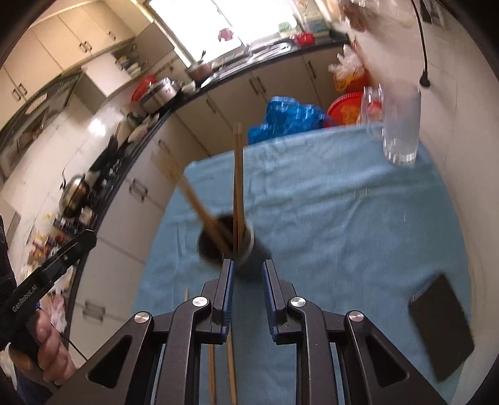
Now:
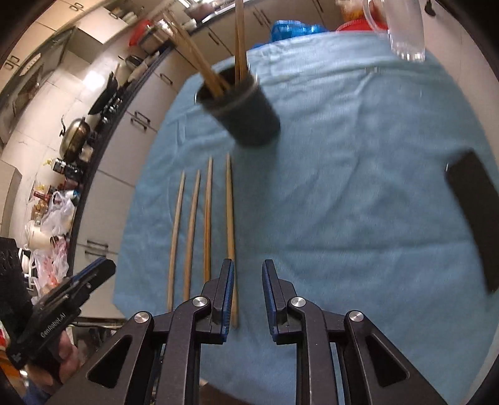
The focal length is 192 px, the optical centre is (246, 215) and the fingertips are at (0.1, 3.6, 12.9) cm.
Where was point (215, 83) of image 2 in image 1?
[214, 231]
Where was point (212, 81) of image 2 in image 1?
[212, 229]
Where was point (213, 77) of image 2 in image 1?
[211, 225]
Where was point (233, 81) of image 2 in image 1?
[232, 235]
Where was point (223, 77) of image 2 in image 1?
[222, 223]
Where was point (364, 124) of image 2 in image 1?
[345, 266]
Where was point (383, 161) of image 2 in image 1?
[355, 303]
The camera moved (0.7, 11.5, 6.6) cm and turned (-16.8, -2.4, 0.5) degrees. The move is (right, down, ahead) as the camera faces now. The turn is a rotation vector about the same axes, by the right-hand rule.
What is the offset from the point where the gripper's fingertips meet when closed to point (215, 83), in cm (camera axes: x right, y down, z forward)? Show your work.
In image 1: (214, 231)
Lens distortion: too large to triangulate
Depth ~ 20.6 cm
Right of the camera ~ -4.1 cm
Down from the camera ~ -17.4 cm
From the fingertips = (right, down, depth) - fingertips = (-4.1, -17.4, 20.6) - (0.1, 3.6, 12.9) = (-4.2, -21.0, 7.7) cm
Between the fingers? no
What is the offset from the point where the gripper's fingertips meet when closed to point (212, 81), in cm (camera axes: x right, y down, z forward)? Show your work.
In image 1: (212, 229)
Lens distortion: too large to triangulate
Depth ~ 20.5 cm
Right of the camera ~ -4.4 cm
Down from the camera ~ -17.6 cm
From the fingertips = (right, down, depth) - fingertips = (-4.4, -17.6, 20.5) - (0.1, 3.6, 12.9) = (-4.5, -21.2, 7.6) cm
Between the fingers? no
